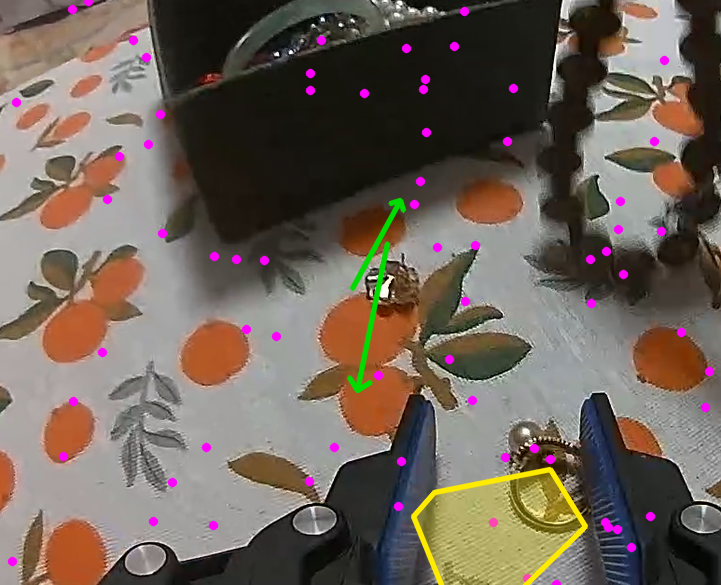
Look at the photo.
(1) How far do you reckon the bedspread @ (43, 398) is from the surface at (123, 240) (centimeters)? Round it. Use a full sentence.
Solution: The Euclidean distance from the bedspread @ (43, 398) to the surface at (123, 240) measures 6 centimeters.
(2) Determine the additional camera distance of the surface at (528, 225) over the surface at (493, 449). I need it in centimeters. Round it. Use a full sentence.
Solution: The camera's distance to the surface at (528, 225) is greater than its distance to the surface at (493, 449) by 4 centimeters.
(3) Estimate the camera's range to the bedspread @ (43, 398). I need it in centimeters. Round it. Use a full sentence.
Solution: The distance between the camera and the bedspread @ (43, 398) comes out to 16 centimeters.
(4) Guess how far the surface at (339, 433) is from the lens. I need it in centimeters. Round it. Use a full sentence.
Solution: The camera depth at the surface at (339, 433) is 14 centimeters.
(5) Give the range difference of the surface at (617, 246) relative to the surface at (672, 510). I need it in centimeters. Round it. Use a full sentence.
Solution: The surface at (617, 246) sits deeper in the scene than the surface at (672, 510), by 9 centimeters.
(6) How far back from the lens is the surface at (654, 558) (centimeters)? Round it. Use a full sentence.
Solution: From the lens, the surface at (654, 558) is about 6 centimeters away.
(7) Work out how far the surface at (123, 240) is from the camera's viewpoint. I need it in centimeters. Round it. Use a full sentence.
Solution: The camera depth at the surface at (123, 240) is 20 centimeters.
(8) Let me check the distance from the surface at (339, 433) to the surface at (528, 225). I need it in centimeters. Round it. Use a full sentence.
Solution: The distance from the surface at (339, 433) to the surface at (528, 225) is 9 centimeters.
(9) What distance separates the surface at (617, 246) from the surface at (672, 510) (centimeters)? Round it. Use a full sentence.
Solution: The distance of the surface at (617, 246) from the surface at (672, 510) is about 11 centimeters.
